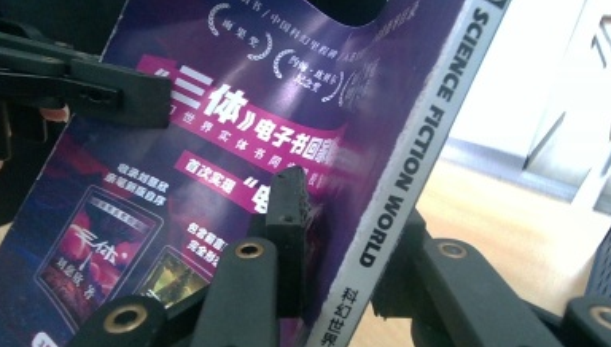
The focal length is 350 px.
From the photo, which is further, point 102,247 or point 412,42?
point 102,247

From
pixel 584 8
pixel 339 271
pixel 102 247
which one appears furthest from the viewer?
pixel 584 8

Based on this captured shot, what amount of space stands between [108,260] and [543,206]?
1.464ft

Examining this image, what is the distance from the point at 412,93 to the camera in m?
0.062

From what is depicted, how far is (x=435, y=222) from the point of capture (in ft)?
1.257

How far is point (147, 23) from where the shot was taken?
0.152 metres

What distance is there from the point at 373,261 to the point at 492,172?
1774 mm

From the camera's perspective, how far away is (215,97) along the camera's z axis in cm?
16.0

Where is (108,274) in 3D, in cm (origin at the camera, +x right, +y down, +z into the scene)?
(-8.7, 4.5, 15.1)

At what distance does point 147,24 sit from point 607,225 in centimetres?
47.3

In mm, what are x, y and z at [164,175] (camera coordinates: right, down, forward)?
(-63, 1, 154)

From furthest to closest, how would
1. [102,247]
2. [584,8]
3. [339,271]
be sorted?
1. [584,8]
2. [102,247]
3. [339,271]

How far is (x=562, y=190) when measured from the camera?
1.486m

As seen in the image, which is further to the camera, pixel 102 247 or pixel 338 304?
pixel 102 247

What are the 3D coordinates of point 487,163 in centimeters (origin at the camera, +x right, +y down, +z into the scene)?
(88.5, -5.0, 168.9)

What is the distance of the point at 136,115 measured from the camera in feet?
0.489

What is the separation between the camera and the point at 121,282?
15.0 centimetres

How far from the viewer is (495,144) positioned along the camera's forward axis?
1725 millimetres

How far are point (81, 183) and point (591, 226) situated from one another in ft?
1.538

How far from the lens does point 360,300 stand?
0.211 feet

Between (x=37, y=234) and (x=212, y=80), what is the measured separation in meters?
0.106

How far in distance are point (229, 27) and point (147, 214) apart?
9.4cm

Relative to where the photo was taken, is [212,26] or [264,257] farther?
[212,26]
